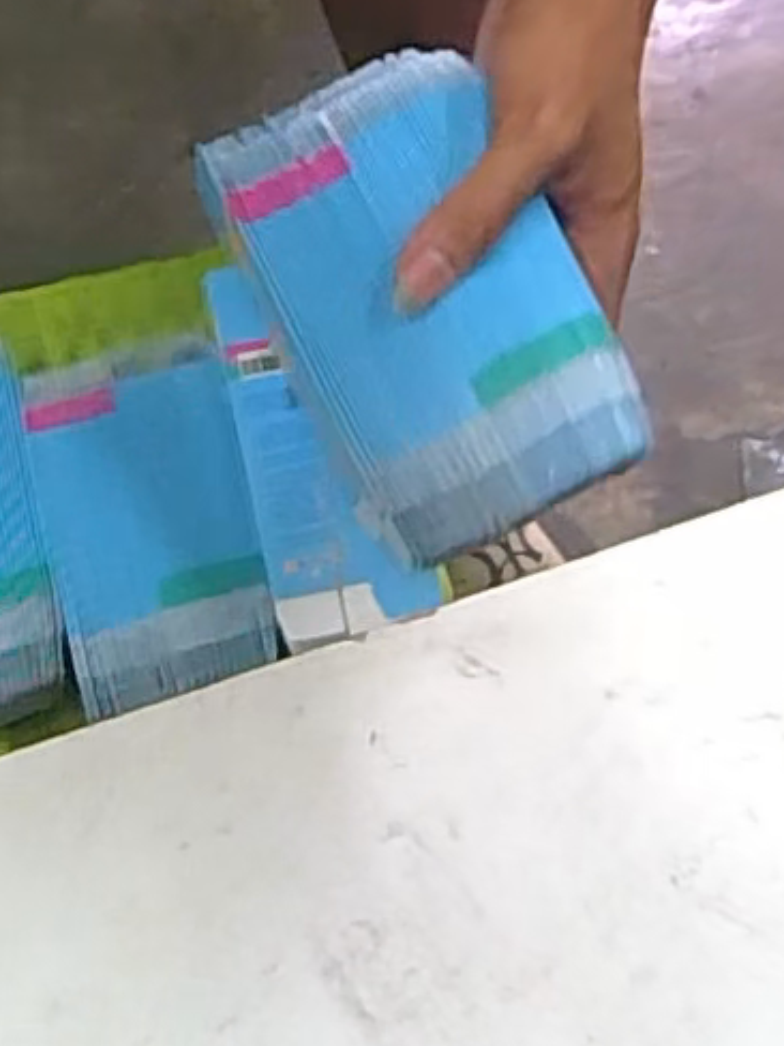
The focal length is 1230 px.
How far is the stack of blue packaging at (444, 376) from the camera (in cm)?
39.0
